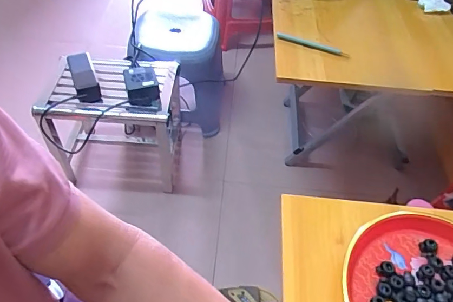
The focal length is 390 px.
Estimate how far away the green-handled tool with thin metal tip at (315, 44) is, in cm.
80.2
